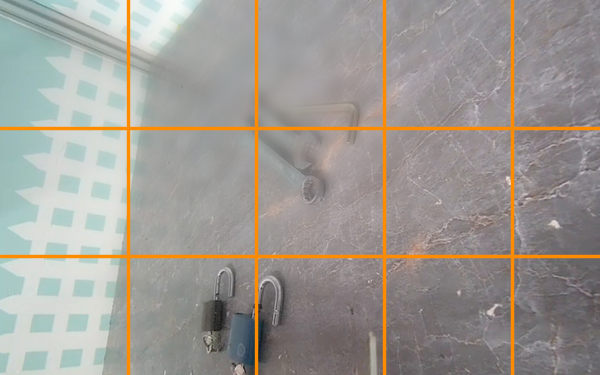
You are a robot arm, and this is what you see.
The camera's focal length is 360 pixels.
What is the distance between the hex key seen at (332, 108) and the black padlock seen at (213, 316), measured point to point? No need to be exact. 224mm
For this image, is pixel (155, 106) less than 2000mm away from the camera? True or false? true
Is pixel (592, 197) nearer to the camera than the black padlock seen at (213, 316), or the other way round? pixel (592, 197)
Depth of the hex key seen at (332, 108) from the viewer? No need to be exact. 289mm
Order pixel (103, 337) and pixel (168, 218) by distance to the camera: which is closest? pixel (168, 218)
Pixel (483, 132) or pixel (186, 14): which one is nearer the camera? pixel (483, 132)
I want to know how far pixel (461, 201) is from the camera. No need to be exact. 183mm
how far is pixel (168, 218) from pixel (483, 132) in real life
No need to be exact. 482mm
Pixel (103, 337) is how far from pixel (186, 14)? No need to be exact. 602mm
